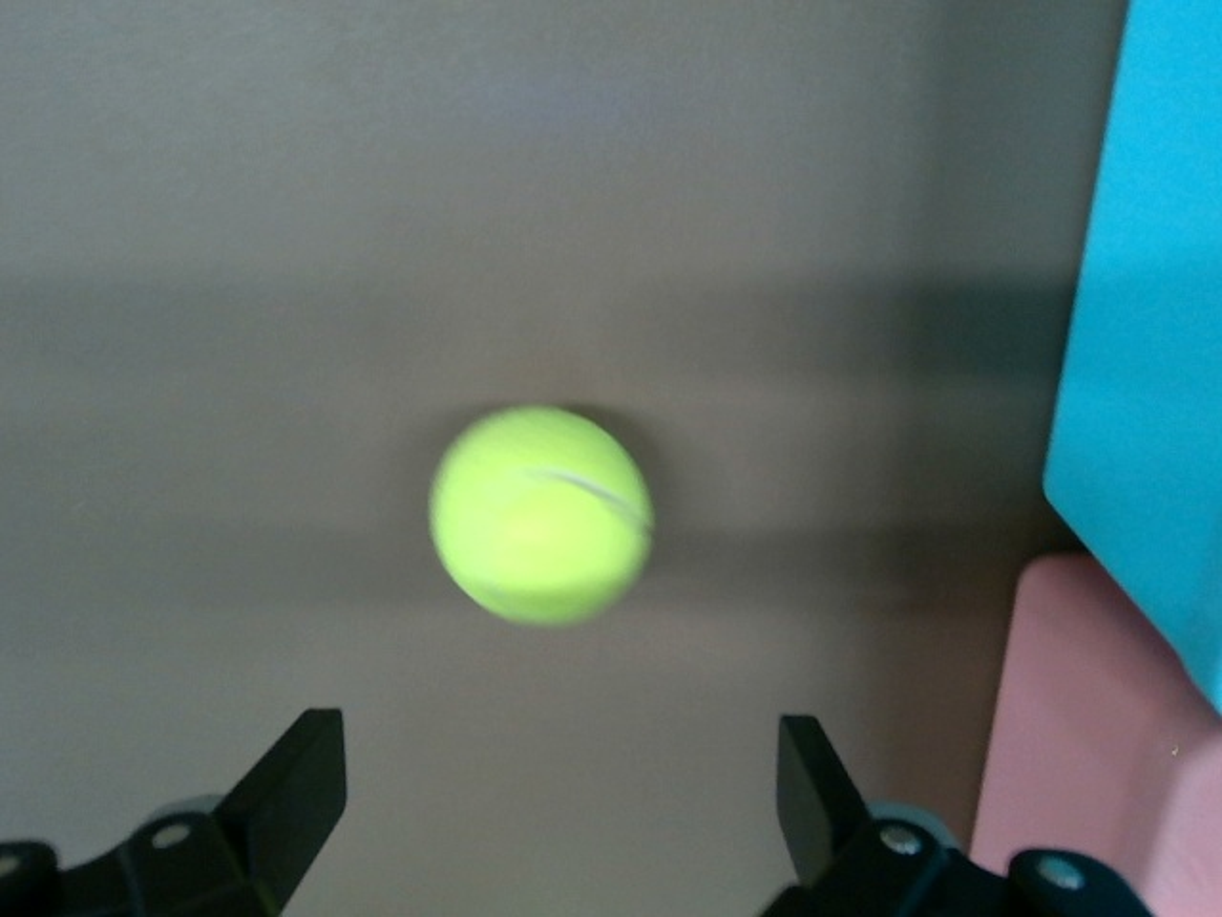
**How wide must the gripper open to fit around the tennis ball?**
0.07 metres

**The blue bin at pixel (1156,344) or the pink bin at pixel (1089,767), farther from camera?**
the pink bin

